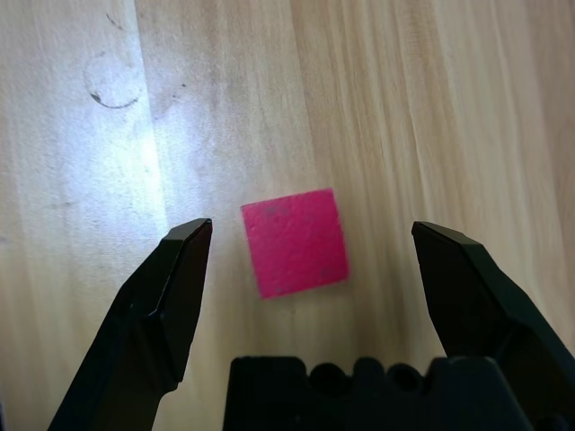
<question>For this image, determine the depth of the spot at x=547, y=14. Say it as you would aloud.</question>
<answer>twenty centimetres</answer>
<question>Distance of the spot at x=59, y=331 from the lens? Say it as you would aloud.</question>
<answer>seventeen centimetres</answer>
<question>Does the spot at x=201, y=277 lie beyond 5 centimetres of the camera? Answer yes or no.</question>
<answer>yes</answer>
